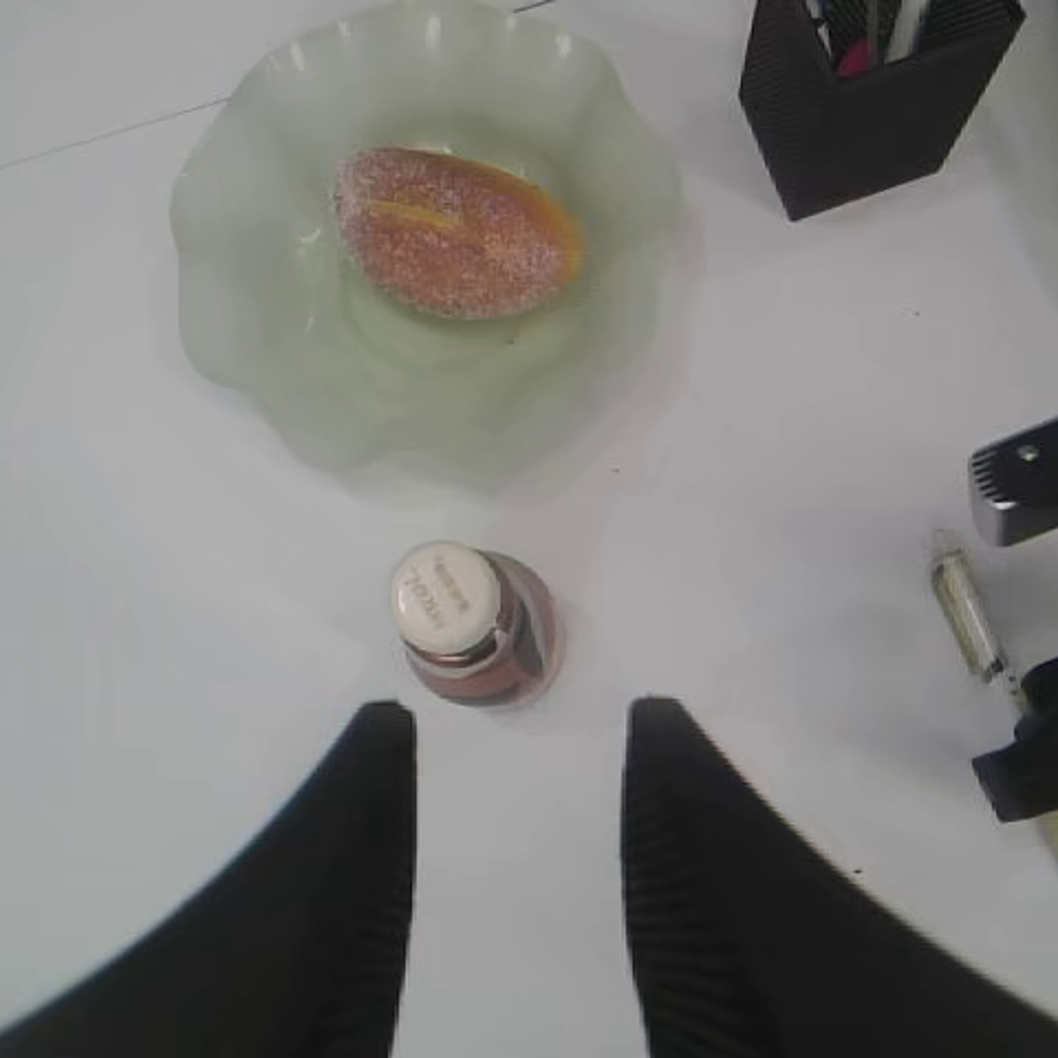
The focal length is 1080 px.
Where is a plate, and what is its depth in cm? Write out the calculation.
Pixel: (232, 285)
Endpoints: (271, 424), (594, 44)
Apparent size = sqrt((594 - 271)**2 + (424 - 44)**2) = 499 px
Real size ~ 21.6 cm
Distance = focal length * real size / apparent size = 1080 * 21.6 / 499 = 46.7 cm
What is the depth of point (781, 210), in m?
0.502
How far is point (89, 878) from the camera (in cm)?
46.6
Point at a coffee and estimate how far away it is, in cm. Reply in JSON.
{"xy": [472, 629], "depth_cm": 31.0}
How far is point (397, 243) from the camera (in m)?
0.458
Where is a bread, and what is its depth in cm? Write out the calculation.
Pixel: (459, 230)
Endpoints: (339, 217), (580, 258)
Apparent size = sqrt((580 - 339)**2 + (258 - 217)**2) = 244 px
Real size ~ 10.7 cm
Distance = focal length * real size / apparent size = 1080 * 10.7 / 244 = 47.4 cm
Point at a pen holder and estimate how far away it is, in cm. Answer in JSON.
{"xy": [871, 122], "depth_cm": 43.0}
